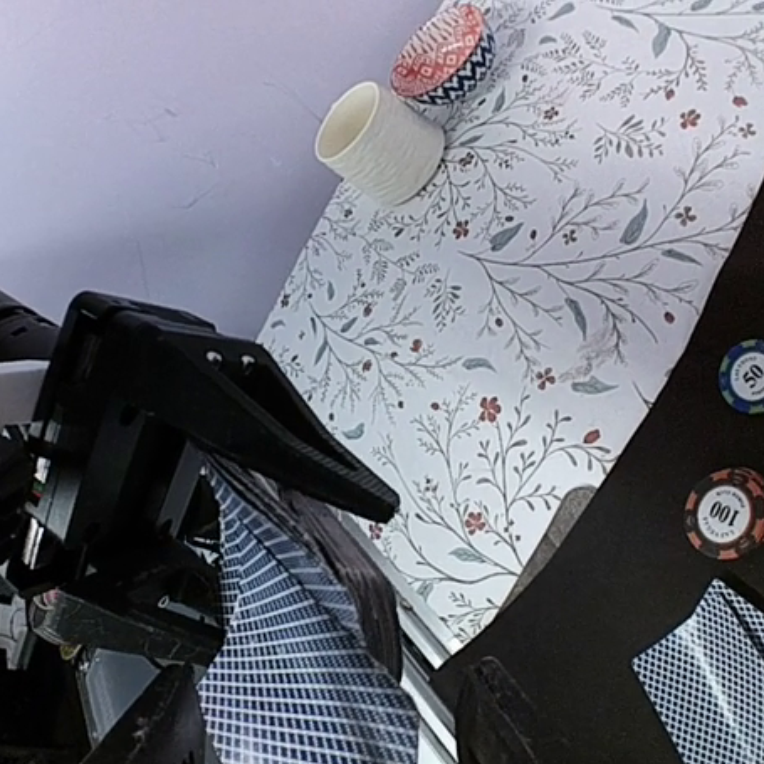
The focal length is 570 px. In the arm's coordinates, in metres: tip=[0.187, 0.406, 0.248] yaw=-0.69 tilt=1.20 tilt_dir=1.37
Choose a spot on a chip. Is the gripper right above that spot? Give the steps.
Chip: pixel (753, 373)
Spot straight below the gripper: (692, 649)
Gap right in the image ≈ 0.069 m
Gap up in the image ≈ 0.124 m
Image right, in the arm's axes = (cos(yaw), sin(yaw)) = (cos(-0.69), sin(-0.69)) = (0.771, -0.637)
Image up, in the arm's axes = (-sin(yaw), cos(yaw)) = (0.637, 0.771)
Move = gap right × image right + gap up × image up = 0.069 × (0.771, -0.637) + 0.124 × (0.637, 0.771) = (0.132, 0.052) m
Target = tip + move = (0.187, 0.406) + (0.132, 0.052) = (0.319, 0.458) m
Length of the move = √(0.132² + 0.052²) = 0.142 m
Lined up (within 0.02 m)? 0.142 ≥ 0.02, so no
